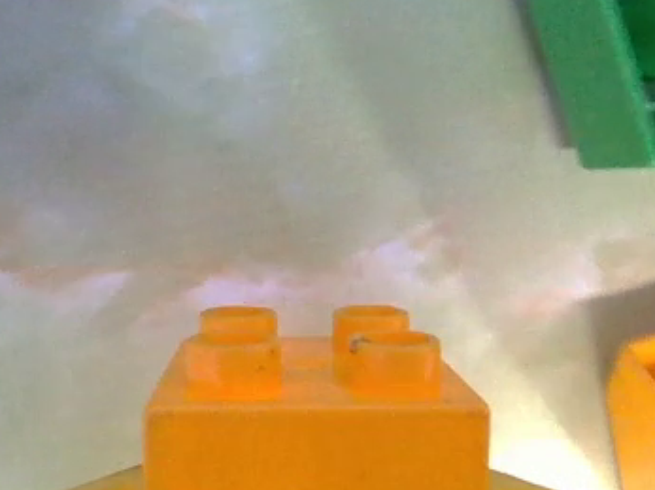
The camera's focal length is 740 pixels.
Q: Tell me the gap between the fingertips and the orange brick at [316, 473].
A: approximately 28 millimeters
